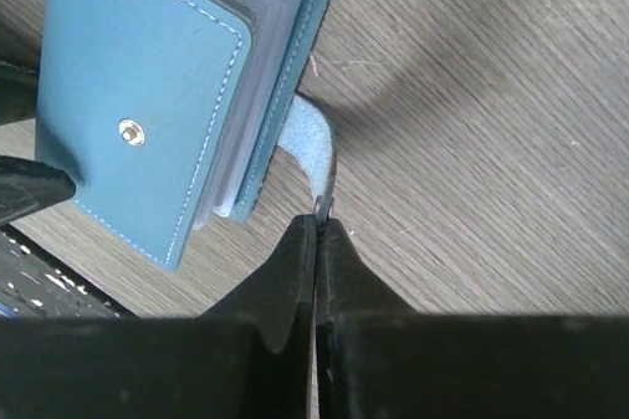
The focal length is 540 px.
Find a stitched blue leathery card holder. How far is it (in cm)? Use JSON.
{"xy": [187, 6], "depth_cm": 12.6}
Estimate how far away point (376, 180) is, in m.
0.188
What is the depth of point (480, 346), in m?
0.033
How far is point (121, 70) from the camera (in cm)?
14.4
